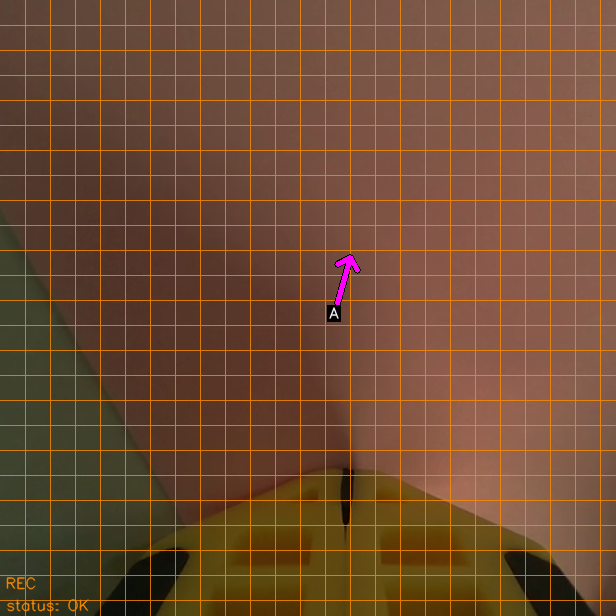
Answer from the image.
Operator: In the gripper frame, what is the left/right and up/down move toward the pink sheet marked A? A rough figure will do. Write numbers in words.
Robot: zero inches to the right; two inches up
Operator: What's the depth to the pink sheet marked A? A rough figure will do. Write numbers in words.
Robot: three inches
